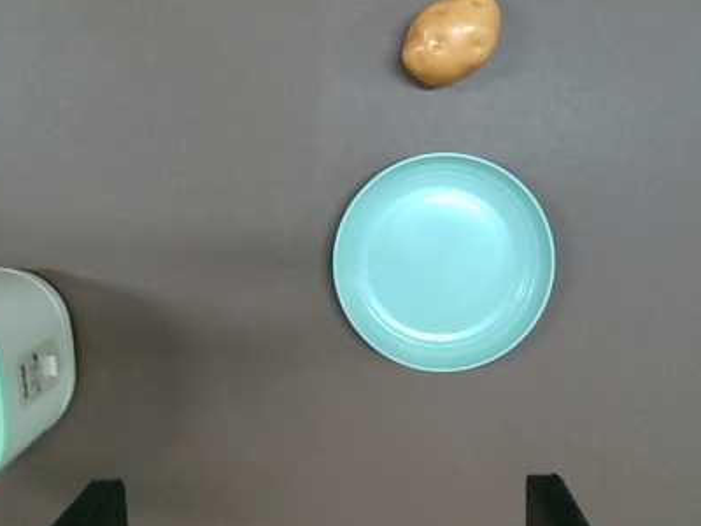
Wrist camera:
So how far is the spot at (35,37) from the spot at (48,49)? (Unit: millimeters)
16 millimetres.
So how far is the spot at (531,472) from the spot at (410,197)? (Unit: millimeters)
291 millimetres.
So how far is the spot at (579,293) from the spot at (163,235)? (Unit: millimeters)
391 millimetres.
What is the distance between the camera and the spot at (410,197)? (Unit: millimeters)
609 millimetres.
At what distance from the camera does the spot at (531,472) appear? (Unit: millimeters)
650 millimetres.
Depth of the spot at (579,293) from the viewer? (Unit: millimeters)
625 millimetres.
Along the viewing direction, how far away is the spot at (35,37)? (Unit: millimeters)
615 millimetres.
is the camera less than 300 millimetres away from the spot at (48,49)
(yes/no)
No.
